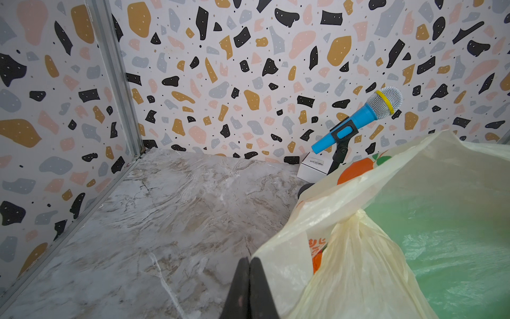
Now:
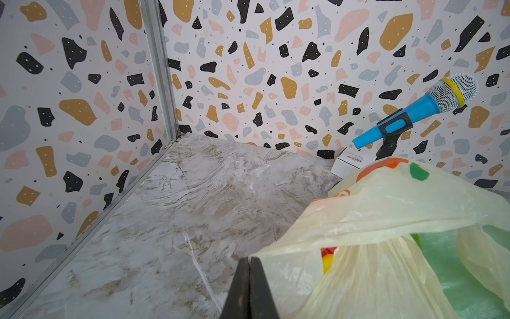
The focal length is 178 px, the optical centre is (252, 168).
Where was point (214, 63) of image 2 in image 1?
[177, 77]
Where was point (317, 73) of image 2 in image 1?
[277, 86]
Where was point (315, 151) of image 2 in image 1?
[282, 158]
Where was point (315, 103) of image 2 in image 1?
[278, 113]
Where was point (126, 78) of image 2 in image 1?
[77, 94]
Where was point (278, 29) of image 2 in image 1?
[237, 46]
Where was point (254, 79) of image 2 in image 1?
[218, 93]
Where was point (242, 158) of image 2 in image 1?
[212, 169]
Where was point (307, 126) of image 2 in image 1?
[272, 135]
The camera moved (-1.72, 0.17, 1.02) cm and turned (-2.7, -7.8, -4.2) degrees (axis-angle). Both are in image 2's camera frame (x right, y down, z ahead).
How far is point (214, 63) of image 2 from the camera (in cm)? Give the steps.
Match in image 1: (177, 77)
Lens distortion: small, but non-square pixels can throw off triangulation
Depth ~ 49.7 cm
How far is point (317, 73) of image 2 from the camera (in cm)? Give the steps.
Match in image 1: (277, 86)
Lens distortion: small, but non-square pixels can throw off triangulation
Depth ~ 47.5 cm
